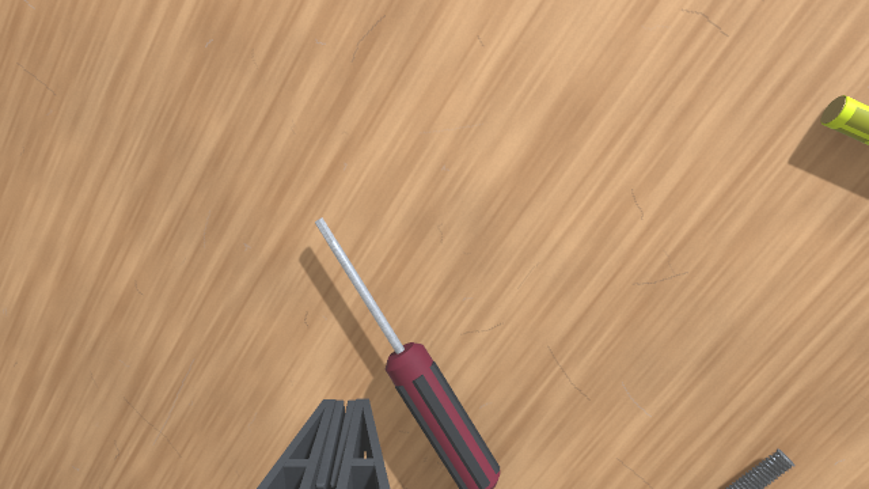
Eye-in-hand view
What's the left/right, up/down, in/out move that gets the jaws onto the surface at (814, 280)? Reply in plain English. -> Along the gripper's own axes, the surface at (814, 280) is offset from the fingertips by 163mm right, 16mm up and 53mm forward.
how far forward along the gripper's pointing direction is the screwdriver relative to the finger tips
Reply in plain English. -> To be level with the screwdriver, the gripper must still advance 49mm.
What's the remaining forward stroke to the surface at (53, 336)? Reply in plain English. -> Only counting the approach direction, the surface at (53, 336) is forward of the fingertip plane by 95mm.
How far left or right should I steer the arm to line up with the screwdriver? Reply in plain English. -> Laterally, the screwdriver lies away from the gripper tips by 22mm right.
